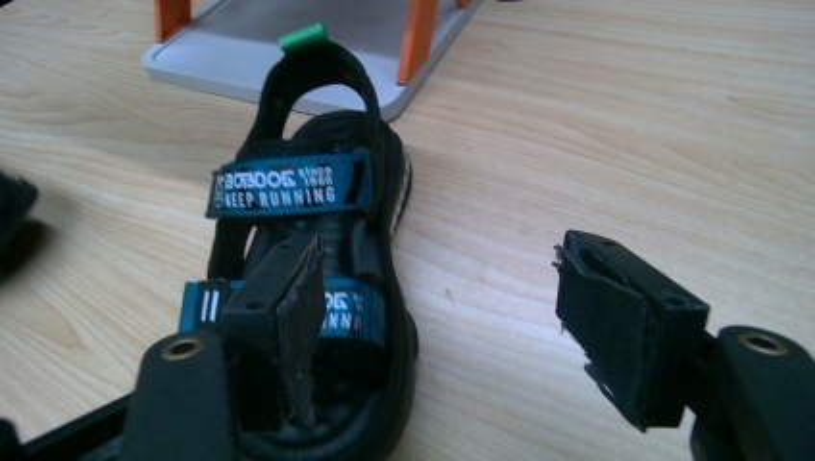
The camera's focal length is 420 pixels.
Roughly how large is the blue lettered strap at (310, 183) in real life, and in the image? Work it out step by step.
True size ≈ 5.8 cm
Edge pixels: (212, 192), (369, 179)
Size in pixels = √((369 - 212)² + (192 - 179)²) = 158 px
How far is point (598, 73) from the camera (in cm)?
28.2
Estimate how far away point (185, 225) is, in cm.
24.7
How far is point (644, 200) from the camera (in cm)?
21.7
